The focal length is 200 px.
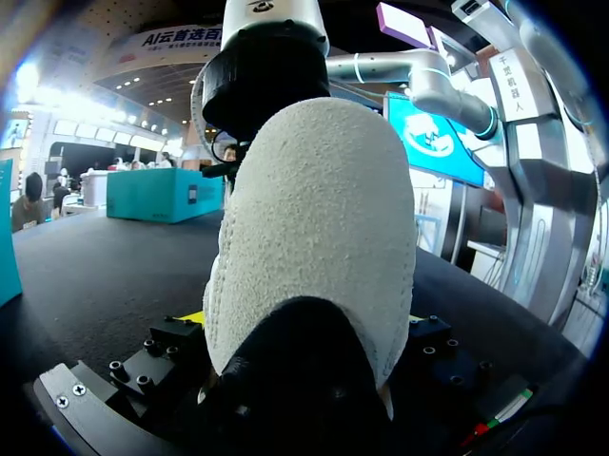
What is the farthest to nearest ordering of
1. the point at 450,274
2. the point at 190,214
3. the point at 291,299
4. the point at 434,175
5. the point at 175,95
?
the point at 175,95
the point at 434,175
the point at 190,214
the point at 450,274
the point at 291,299

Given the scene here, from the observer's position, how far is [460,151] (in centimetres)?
129.2

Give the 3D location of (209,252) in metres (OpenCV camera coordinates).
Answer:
(-0.144, 0.031, 0.287)

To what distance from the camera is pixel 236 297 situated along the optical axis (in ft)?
0.179

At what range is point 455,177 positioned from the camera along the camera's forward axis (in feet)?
4.372

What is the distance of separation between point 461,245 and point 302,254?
2.219m

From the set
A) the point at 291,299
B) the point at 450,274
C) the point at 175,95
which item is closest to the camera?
the point at 291,299

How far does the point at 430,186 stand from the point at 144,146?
24.555 feet

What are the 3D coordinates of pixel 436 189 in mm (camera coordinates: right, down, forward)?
(2335, -755, 2922)

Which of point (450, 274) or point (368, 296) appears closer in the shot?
point (368, 296)

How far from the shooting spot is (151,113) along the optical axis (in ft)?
14.764

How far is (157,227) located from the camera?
1.233 ft

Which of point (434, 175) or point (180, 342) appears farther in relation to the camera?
point (434, 175)

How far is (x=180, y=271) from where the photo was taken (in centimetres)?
20.6

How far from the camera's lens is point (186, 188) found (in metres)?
0.470

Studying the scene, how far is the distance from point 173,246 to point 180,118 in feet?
23.827

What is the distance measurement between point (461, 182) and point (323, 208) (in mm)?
2051

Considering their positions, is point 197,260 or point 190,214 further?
point 190,214

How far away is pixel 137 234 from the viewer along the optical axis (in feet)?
1.000

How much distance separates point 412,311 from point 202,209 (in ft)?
2.043

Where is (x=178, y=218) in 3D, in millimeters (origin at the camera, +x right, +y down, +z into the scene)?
(-318, -37, 443)

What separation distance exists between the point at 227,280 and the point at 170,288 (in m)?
0.161

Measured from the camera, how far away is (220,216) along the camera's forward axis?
0.618 meters
